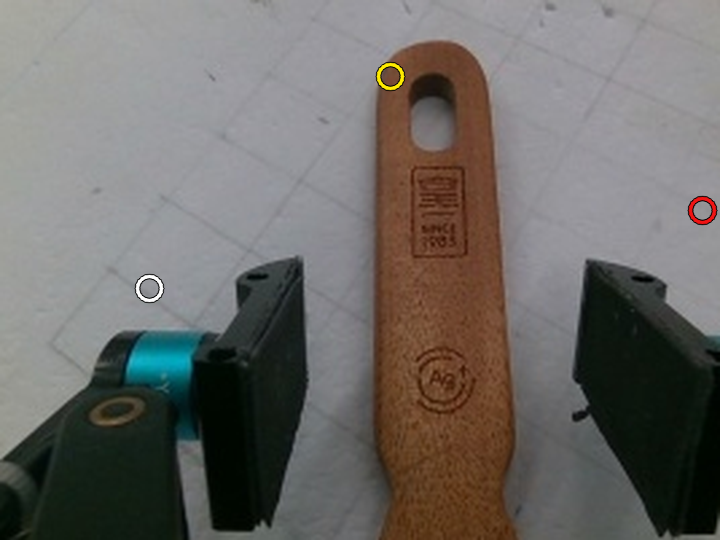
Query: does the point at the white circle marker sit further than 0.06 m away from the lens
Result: Yes
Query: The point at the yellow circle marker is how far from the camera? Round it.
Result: 0.13 m, roughly.
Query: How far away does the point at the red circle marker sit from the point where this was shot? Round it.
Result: It's 0.12 m away.
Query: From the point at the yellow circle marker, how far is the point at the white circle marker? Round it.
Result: Roughly 0.07 m in a straight line.
